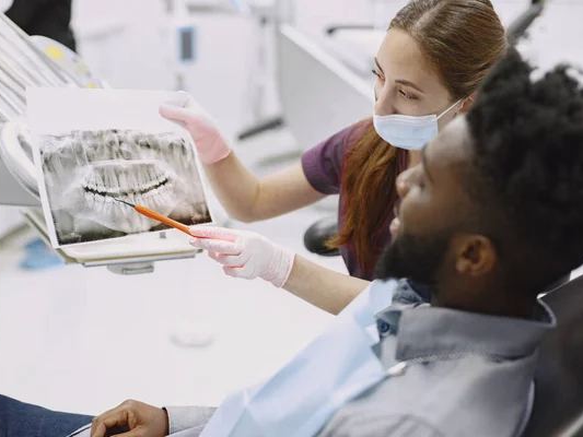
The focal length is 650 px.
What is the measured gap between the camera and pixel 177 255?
122 cm

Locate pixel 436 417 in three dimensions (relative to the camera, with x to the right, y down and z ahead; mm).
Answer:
(150, 206, 665)

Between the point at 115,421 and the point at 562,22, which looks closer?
the point at 115,421

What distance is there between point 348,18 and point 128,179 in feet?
12.8

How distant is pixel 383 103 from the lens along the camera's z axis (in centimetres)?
127

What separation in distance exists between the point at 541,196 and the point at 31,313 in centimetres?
220

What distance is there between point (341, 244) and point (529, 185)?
2.68ft

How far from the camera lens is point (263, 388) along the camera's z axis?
87 cm

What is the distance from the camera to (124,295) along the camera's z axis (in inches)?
102

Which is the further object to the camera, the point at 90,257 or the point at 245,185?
the point at 245,185

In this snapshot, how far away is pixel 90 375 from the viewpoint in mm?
2065

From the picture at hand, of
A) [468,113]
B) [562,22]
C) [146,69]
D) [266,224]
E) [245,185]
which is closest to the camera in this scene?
[468,113]

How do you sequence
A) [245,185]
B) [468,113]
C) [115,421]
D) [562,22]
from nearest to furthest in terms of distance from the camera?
[468,113], [115,421], [245,185], [562,22]

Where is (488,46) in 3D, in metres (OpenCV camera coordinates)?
(0.38, -0.33, 1.23)

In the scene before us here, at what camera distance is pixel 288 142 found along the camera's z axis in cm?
471

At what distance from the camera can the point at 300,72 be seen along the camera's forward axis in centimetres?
328

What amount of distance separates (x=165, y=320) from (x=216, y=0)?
2.62m

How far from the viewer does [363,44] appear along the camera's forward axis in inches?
131

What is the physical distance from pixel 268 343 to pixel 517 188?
178cm

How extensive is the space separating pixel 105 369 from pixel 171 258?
1045mm

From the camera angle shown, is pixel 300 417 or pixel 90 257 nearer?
pixel 300 417

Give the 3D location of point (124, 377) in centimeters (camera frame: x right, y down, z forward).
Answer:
(-53, 50, 205)

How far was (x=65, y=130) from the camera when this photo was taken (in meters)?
1.14
